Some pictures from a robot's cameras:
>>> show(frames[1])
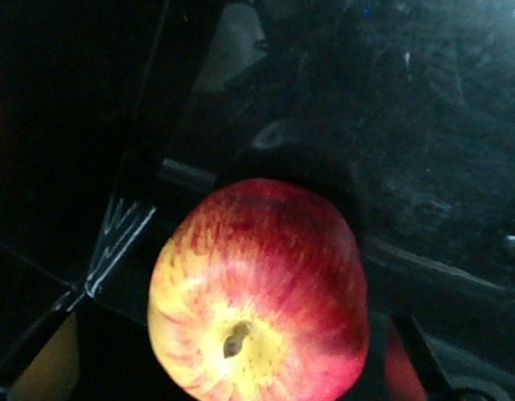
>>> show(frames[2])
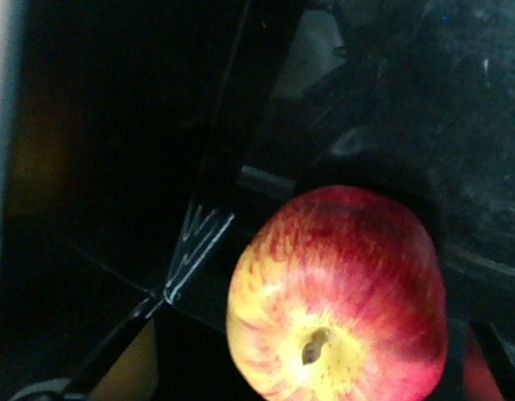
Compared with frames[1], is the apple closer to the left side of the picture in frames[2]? no
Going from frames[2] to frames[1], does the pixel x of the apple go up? no
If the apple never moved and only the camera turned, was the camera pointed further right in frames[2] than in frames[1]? no
